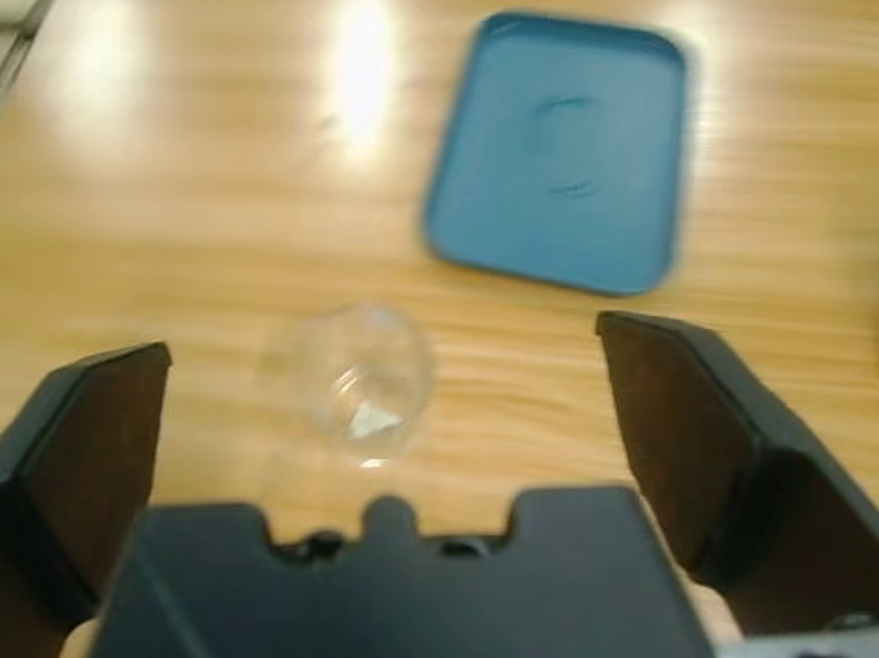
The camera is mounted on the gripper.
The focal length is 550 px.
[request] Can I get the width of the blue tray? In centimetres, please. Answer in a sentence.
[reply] The span of the blue tray from edge to edge is 17.0 cm.
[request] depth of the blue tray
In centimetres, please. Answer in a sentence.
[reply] Seen from the camera, the blue tray lies at a depth of 39.6 cm.
